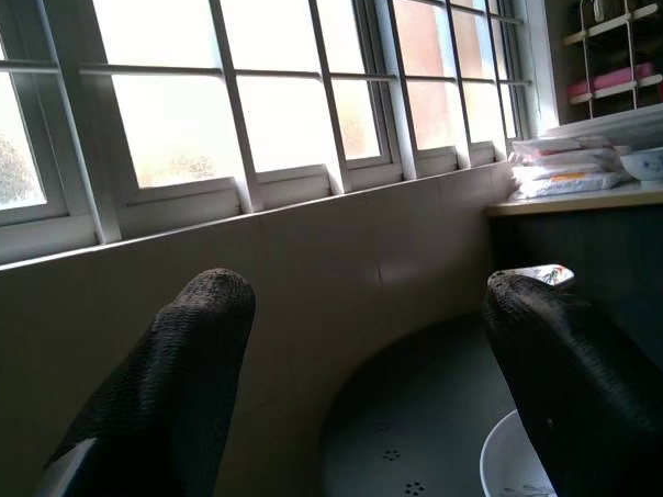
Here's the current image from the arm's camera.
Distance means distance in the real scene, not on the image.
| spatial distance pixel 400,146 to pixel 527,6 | 0.61m |
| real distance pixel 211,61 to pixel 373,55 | 0.35m |
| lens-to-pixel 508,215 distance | 0.85m |
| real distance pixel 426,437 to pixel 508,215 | 0.55m |
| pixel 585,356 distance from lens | 0.07m |
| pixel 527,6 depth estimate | 1.09m |
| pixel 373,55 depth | 0.82m |
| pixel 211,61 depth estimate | 0.59m |
